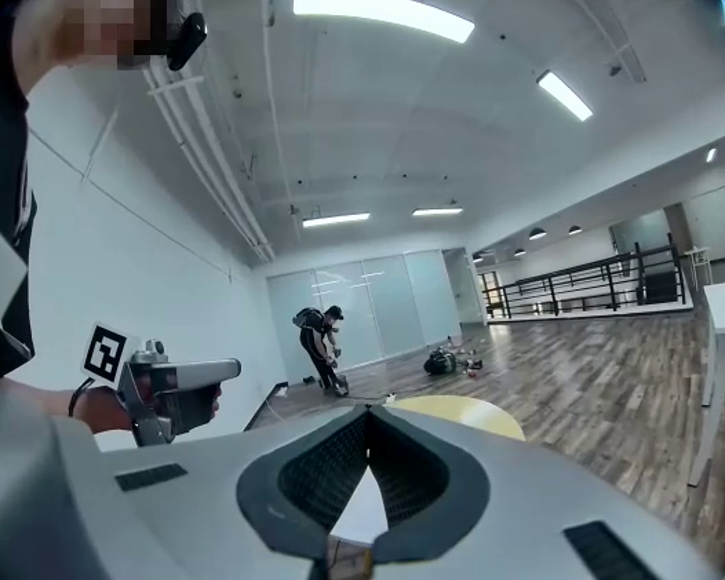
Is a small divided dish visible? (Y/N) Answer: N
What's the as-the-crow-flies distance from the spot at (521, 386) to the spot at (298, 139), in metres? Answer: 4.20 meters
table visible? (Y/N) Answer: Y
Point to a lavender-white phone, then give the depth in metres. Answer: I don't see any lavender-white phone in this image.
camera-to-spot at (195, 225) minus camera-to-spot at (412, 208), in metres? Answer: -3.03 meters
